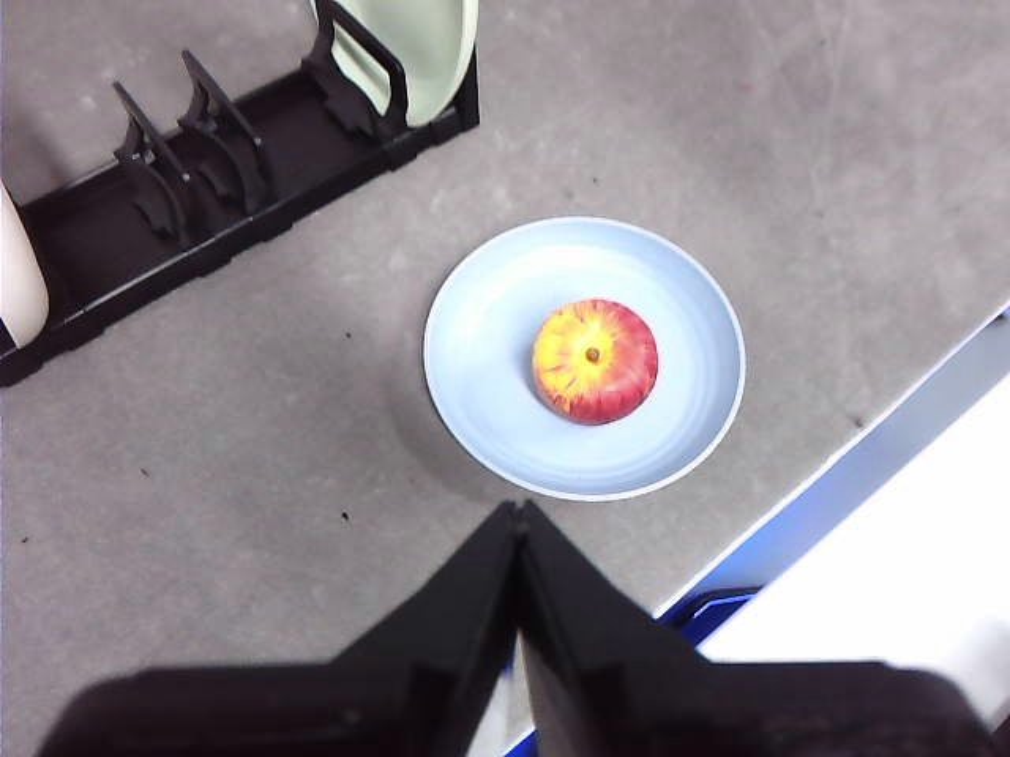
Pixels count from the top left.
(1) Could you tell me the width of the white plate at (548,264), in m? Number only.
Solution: 0.197
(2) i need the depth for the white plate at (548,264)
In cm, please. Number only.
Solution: 48.4
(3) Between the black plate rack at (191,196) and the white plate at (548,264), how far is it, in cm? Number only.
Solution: 23.1
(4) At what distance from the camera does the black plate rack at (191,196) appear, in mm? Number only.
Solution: 453
